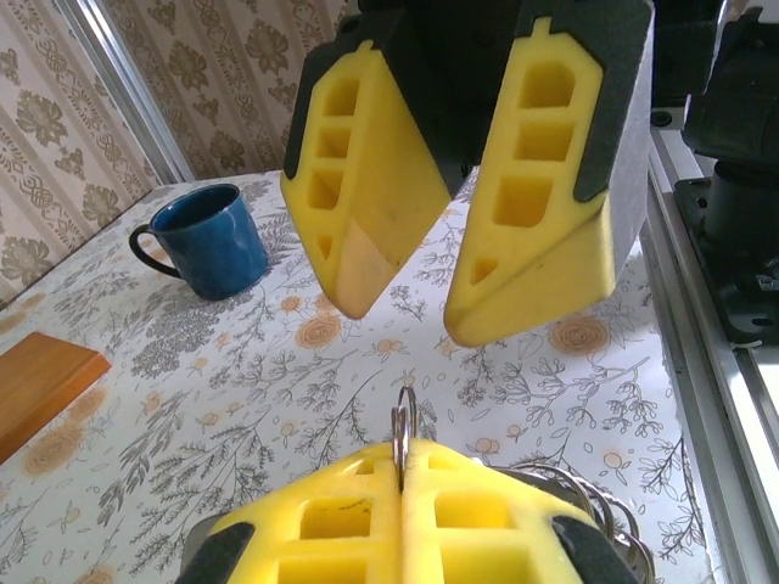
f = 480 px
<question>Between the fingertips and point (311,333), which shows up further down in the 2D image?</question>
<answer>the fingertips</answer>
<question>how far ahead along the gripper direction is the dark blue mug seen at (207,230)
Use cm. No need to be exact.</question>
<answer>33</answer>
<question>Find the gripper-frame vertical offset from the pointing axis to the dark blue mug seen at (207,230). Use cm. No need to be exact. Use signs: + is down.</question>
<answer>6</answer>
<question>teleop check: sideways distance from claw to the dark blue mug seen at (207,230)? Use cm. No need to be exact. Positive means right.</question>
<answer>-17</answer>
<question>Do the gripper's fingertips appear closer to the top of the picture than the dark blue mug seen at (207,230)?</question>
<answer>no</answer>
